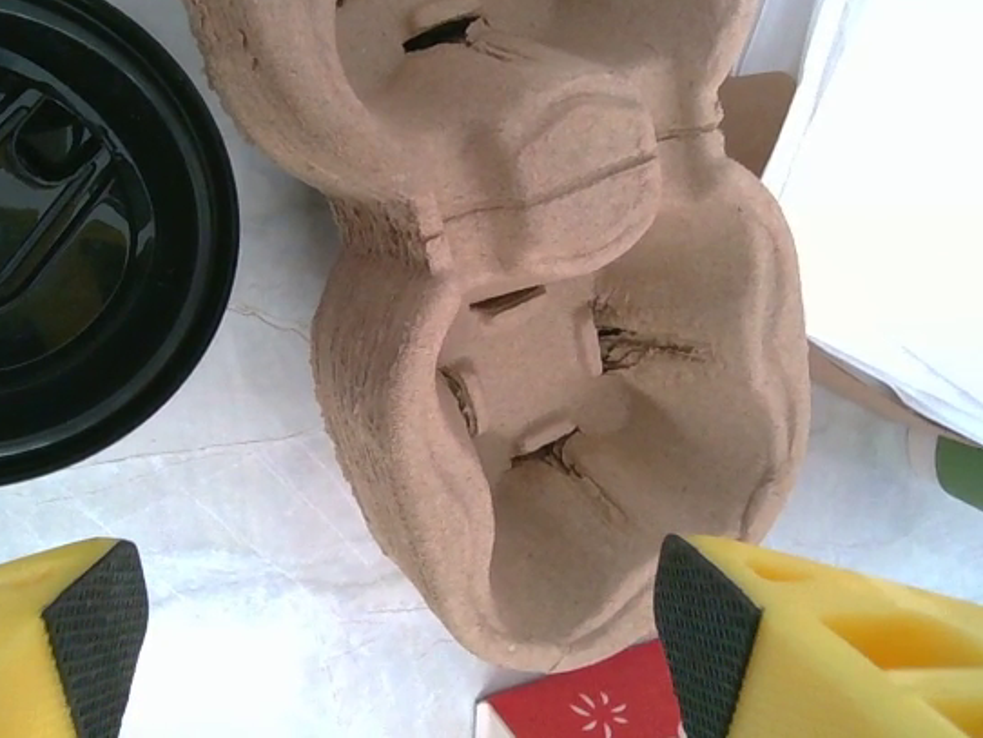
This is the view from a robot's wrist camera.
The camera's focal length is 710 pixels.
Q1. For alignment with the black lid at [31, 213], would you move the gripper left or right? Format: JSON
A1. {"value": "left"}

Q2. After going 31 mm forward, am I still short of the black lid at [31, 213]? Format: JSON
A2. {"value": true}

